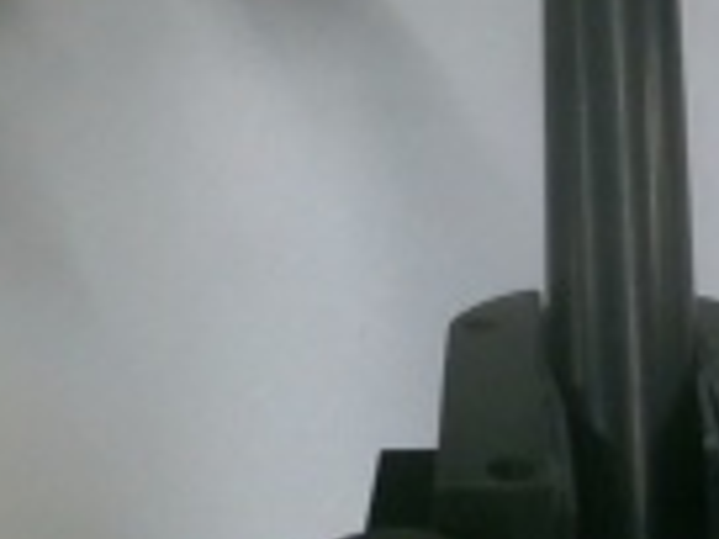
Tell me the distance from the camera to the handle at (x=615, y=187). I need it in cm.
Approximately 9.0 cm
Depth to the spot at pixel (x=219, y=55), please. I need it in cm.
Approximately 27.0 cm
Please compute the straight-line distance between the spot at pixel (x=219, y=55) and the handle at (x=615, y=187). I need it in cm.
Approximately 19.2 cm
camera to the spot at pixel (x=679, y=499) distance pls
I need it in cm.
Approximately 8.3 cm
